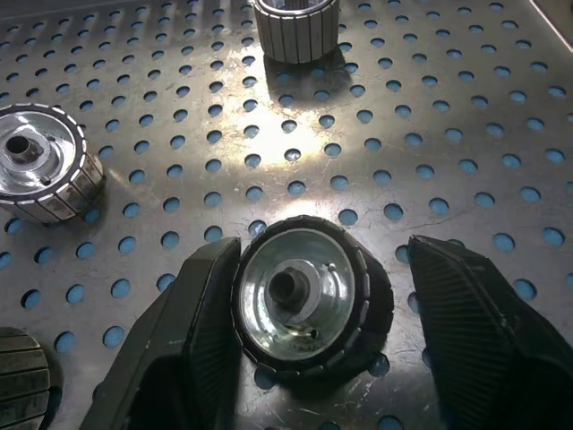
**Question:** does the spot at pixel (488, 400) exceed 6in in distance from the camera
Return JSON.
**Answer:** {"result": false}

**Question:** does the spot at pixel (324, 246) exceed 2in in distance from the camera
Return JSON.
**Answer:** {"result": true}

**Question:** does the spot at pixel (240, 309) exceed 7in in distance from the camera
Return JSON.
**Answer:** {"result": false}

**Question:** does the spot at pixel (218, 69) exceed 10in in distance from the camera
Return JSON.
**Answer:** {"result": false}

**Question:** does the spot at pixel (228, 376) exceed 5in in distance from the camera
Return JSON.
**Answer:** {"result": false}

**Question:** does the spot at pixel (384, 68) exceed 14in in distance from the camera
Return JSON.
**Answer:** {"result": false}

